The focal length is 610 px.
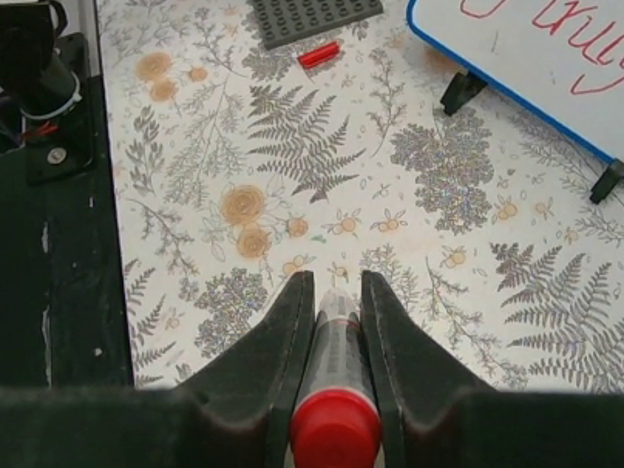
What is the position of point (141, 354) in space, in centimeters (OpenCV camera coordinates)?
(-13.4, 9.5, 49.1)

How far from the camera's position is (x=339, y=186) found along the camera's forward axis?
20.77 inches

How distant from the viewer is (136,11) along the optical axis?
0.699 metres

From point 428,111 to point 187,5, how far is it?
32.0cm

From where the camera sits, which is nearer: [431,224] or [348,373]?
[348,373]

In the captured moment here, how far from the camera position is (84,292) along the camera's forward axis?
53.2 cm

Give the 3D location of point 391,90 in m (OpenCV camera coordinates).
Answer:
(0.076, -0.136, 0.567)

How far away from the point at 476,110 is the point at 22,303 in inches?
17.03

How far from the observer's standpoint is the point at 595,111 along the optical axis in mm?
460

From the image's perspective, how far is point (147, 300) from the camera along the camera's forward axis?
0.512 meters

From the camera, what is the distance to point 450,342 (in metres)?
0.444

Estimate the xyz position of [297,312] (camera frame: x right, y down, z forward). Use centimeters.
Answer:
(-0.3, 1.5, 11.9)

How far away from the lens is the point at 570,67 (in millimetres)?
465

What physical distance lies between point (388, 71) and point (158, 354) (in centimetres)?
33.0

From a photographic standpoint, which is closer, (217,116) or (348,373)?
(348,373)

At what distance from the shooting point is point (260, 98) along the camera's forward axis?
596mm

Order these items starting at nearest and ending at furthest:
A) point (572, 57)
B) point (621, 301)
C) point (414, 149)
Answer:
point (621, 301) → point (572, 57) → point (414, 149)

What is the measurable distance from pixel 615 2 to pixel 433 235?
22.4cm

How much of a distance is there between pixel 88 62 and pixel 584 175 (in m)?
0.524

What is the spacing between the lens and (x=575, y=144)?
1.639 ft

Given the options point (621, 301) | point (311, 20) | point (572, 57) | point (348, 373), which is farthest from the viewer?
point (311, 20)

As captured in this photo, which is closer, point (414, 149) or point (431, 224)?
point (431, 224)

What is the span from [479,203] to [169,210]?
27.2 centimetres
